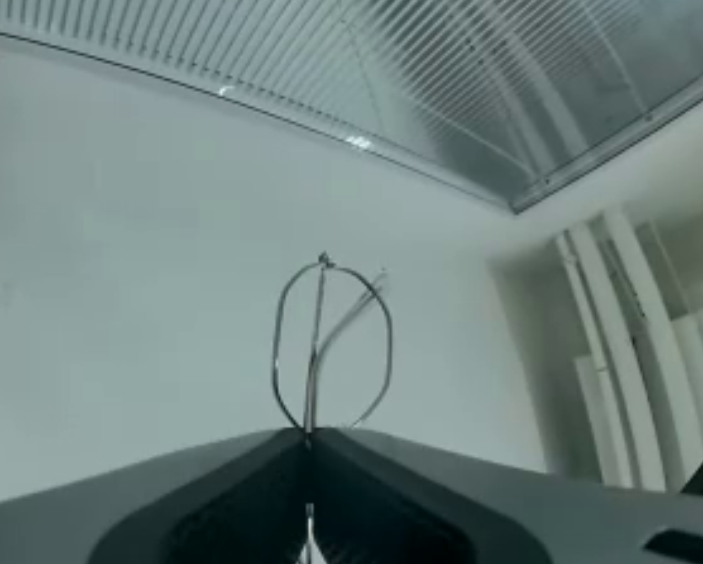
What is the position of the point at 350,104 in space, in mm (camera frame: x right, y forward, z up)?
(1, 668, 332)

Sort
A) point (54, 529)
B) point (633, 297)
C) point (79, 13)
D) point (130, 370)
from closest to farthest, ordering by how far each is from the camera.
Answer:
point (54, 529) < point (79, 13) < point (130, 370) < point (633, 297)

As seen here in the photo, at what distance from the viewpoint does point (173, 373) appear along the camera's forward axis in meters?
0.598

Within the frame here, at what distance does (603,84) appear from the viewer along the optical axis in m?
0.737

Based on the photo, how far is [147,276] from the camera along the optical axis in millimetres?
614

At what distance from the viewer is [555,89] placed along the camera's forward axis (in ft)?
2.391

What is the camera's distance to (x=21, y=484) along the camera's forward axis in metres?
0.399

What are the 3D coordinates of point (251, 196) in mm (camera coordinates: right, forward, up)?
(-213, 780, 183)

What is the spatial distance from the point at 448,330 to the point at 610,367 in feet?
2.268

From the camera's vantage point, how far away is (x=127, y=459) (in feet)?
1.668

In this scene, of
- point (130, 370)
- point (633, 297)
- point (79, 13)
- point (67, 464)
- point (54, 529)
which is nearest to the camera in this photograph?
point (54, 529)

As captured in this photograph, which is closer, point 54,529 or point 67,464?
point 54,529

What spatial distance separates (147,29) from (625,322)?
1618 mm

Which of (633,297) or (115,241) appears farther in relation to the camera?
(633,297)

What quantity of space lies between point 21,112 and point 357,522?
0.724 metres

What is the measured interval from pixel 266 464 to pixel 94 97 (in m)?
0.640

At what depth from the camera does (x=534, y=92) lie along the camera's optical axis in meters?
0.727

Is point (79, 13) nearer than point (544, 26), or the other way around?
point (79, 13)

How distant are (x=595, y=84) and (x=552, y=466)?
136.2 cm

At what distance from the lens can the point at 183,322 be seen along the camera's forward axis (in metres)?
0.636

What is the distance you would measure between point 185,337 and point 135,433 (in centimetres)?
18.1

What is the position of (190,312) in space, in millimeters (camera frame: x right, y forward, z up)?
(-286, 650, -58)

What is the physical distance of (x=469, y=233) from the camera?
4.015 ft
